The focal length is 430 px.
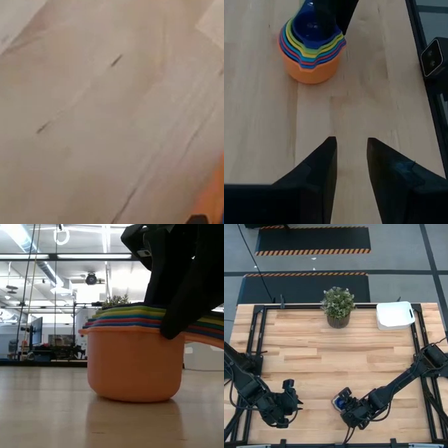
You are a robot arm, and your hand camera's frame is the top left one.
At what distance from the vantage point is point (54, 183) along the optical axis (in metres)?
0.151

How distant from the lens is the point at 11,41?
6.26 inches

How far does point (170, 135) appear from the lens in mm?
158

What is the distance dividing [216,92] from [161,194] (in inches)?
1.75

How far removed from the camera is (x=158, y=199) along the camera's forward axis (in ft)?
0.502

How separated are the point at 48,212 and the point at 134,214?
2.9 centimetres

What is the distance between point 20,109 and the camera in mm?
155

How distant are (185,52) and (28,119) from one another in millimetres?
61

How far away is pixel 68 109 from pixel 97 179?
1.03 inches

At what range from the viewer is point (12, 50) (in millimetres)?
158

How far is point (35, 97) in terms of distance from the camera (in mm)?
156

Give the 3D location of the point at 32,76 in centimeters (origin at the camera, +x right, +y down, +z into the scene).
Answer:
(-2.6, -1.2, 15.7)

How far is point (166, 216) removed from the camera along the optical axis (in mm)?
152

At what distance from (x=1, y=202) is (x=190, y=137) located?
6.8 centimetres

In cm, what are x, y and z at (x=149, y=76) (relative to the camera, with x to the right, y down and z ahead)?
(1.4, -1.3, 16.1)

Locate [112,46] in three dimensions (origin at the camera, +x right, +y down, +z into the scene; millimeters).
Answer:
(1, -23, 162)

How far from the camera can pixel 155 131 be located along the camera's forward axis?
15.8cm

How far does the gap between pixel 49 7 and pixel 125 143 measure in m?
0.054
